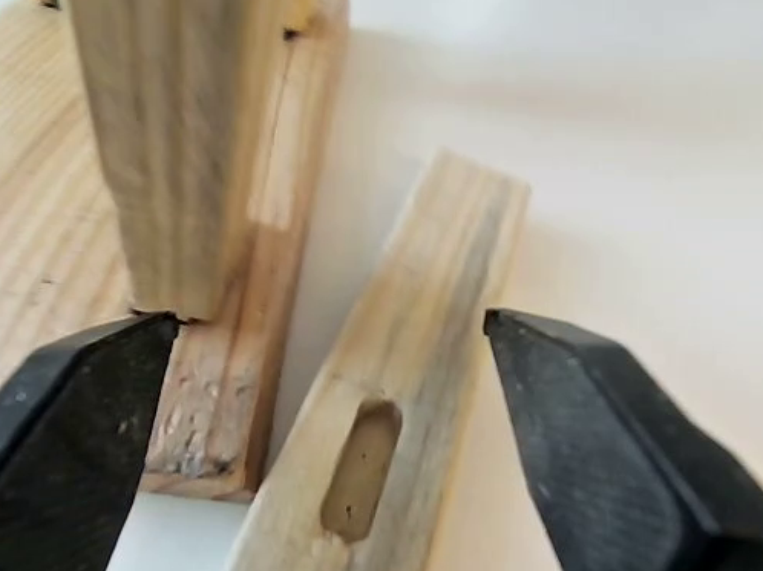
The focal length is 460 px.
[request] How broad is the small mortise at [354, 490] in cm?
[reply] 1 cm
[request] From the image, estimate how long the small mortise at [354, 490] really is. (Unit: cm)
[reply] 3 cm
